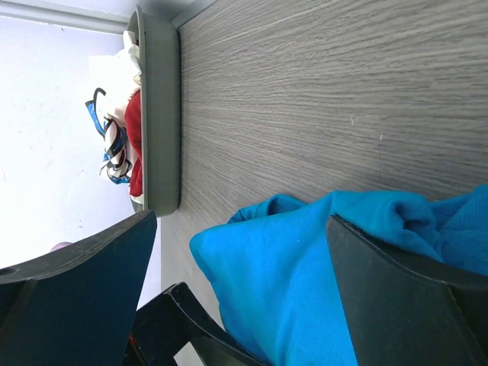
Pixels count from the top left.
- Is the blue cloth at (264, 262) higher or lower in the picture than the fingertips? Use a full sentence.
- The blue cloth at (264, 262) is lower in the picture.
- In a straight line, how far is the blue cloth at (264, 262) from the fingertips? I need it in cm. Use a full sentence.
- The distance from the fingertips to the blue cloth at (264, 262) is 5.9 cm.
